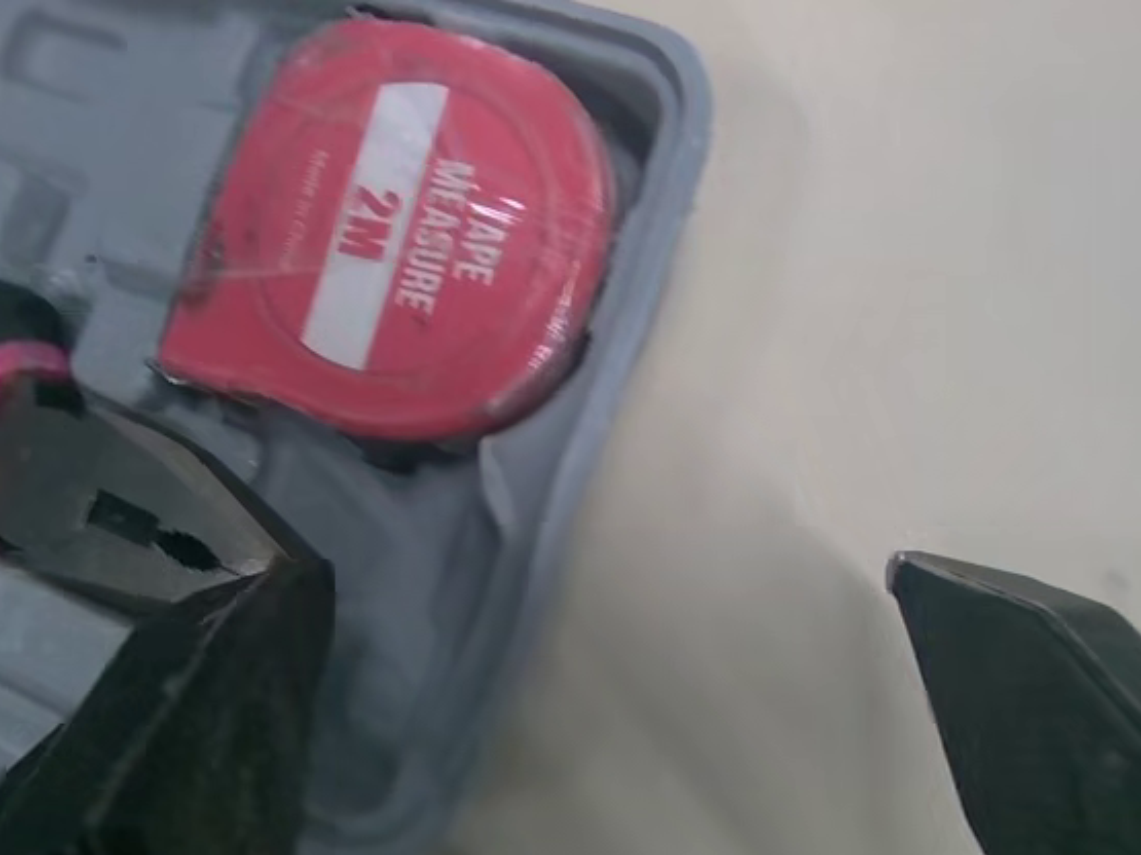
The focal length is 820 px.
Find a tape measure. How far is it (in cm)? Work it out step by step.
Location: (393, 282)
Edges: (345, 430), (470, 40)
Size in pixels = sqrt((470 - 345)**2 + (430 - 40)**2) = 410 px
Real size ~ 5.6 cm
Depth = focal length * real size / size in pixels = 820 * 5.6 / 410 = 11.2 cm
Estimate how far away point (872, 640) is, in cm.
11.4
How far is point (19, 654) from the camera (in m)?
0.119
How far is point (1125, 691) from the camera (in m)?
0.061
